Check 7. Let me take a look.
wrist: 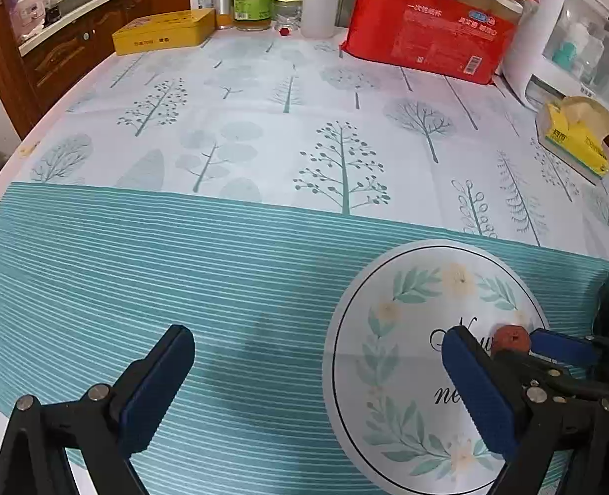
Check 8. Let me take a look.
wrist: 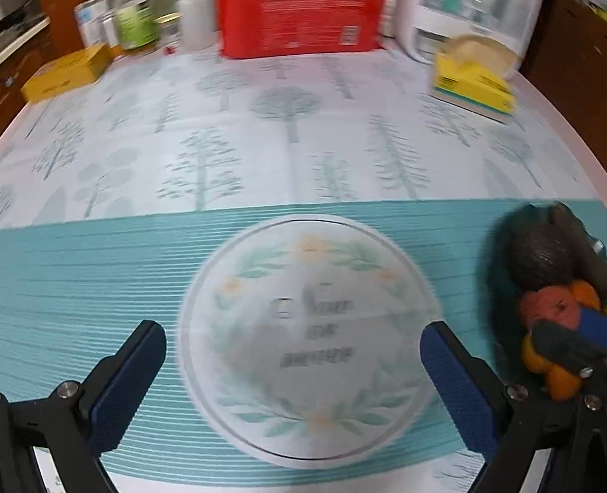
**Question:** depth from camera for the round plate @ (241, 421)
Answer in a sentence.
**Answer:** The round plate @ (241, 421) has a depth from the camera of 18.6 cm.

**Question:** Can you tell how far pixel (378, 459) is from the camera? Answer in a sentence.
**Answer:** From the viewpoint of this photo, pixel (378, 459) is 17.5 cm away.

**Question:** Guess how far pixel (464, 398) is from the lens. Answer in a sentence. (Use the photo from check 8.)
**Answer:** Along the camera's viewing axis, pixel (464, 398) is 7.6 cm out.

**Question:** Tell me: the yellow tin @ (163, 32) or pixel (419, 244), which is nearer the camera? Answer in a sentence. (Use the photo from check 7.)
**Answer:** Weighing the yellow tin @ (163, 32) against pixel (419, 244) for camera distance, the nearer is pixel (419, 244).

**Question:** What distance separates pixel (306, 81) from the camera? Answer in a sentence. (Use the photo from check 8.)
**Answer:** Pixel (306, 81) appears at a camera distance of 40.7 cm.

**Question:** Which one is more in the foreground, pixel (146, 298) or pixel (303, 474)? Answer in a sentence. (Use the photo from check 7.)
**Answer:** From the camera's viewpoint, the closer of pixel (146, 298) and pixel (303, 474) is pixel (303, 474).

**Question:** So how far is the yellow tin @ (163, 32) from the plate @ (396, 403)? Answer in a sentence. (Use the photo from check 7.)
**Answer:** The actual distance between the yellow tin @ (163, 32) and the plate @ (396, 403) is close to 59.9 cm.

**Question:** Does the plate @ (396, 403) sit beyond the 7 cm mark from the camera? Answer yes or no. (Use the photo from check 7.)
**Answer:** Yes.

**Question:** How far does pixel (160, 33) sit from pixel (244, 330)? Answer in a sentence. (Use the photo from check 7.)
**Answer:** Measured in 3D, the distance from pixel (244, 330) to pixel (160, 33) is 51.2 cm.

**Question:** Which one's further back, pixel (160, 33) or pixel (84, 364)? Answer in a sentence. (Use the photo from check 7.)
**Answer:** Of pixel (160, 33) and pixel (84, 364), the one farther from the camera is pixel (160, 33).

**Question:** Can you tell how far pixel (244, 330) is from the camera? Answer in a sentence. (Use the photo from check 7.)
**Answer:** The estimated depth of pixel (244, 330) from the camera is 18.8 cm.

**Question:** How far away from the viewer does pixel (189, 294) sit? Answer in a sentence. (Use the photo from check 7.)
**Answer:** Pixel (189, 294) has a depth from the camera of 19.6 cm.

